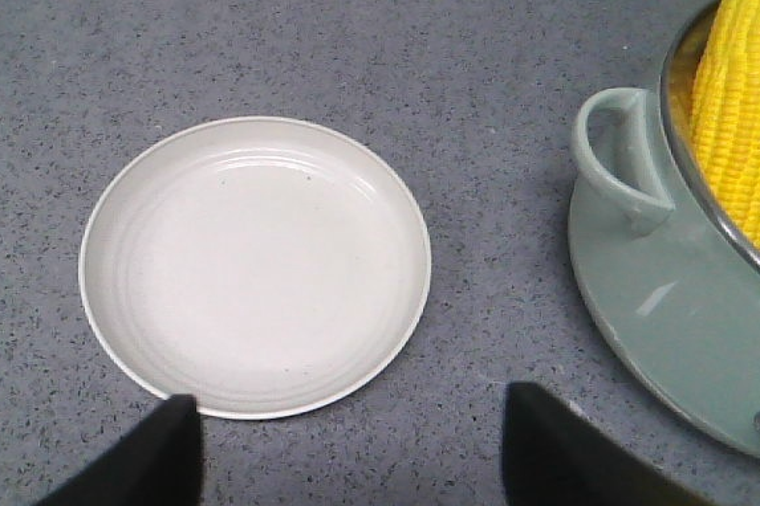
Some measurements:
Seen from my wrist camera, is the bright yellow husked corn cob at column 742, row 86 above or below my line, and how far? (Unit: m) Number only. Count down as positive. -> -0.037
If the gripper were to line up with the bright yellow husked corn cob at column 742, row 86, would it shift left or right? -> right
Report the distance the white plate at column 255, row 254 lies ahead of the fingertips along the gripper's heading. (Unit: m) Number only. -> 0.270
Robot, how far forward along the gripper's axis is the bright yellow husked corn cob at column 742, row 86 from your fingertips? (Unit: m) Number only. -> 0.212
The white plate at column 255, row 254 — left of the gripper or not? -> yep
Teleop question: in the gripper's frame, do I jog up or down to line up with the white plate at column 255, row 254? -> down
